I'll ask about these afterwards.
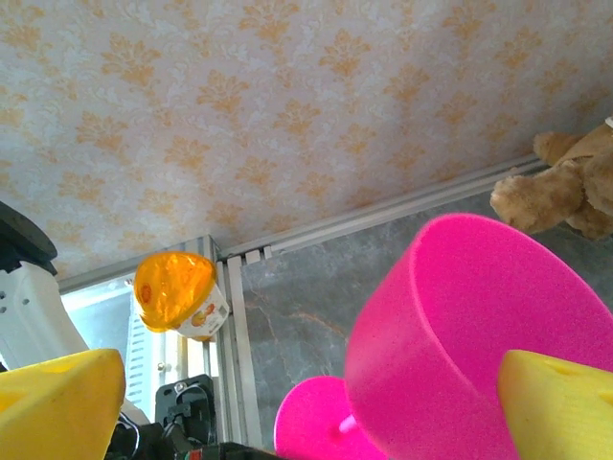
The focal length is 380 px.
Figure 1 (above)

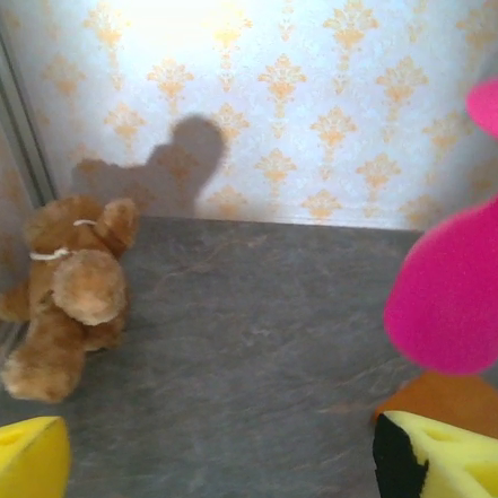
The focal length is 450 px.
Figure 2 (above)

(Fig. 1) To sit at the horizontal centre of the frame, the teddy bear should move left.
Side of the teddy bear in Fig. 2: left.
